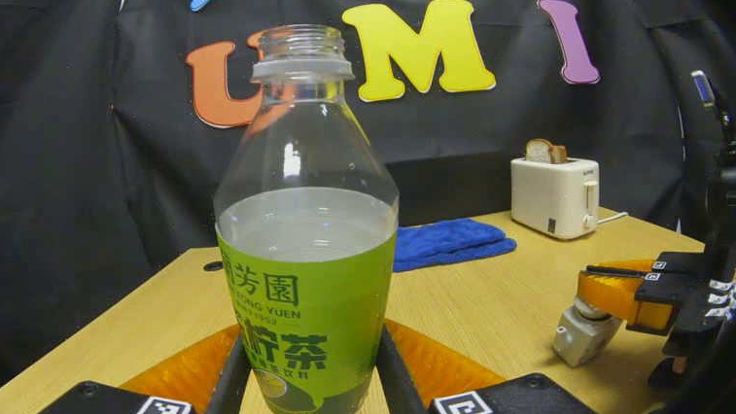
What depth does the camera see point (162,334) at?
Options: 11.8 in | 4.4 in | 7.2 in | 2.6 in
11.8 in
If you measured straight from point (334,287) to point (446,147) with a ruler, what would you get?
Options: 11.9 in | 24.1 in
24.1 in
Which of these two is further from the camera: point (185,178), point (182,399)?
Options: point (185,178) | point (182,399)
point (185,178)
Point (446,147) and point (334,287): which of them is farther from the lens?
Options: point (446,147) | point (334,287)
point (446,147)
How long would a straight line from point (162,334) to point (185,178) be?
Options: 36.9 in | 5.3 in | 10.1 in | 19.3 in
19.3 in
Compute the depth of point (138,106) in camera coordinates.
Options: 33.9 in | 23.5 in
23.5 in
